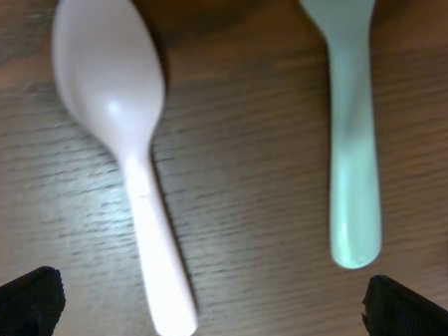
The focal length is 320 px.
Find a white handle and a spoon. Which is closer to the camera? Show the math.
White handle: at (170, 302), depth ≈ 15.7 cm
Spoon: at (109, 76), depth ≈ 10.9 cm
Comparison: 10.9 < 15.7
Closer to the camera: spoon
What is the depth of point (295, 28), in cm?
10.7
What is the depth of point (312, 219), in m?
0.143
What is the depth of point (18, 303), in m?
0.077
